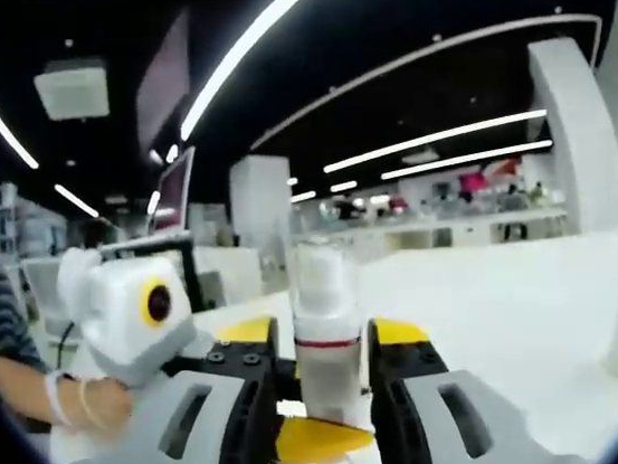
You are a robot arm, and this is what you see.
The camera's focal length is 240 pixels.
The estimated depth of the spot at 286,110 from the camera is 11 feet.
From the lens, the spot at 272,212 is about 16 feet away.
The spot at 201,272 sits 6 feet from the camera.
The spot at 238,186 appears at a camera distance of 16 feet.
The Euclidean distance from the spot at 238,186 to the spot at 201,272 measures 11 feet.
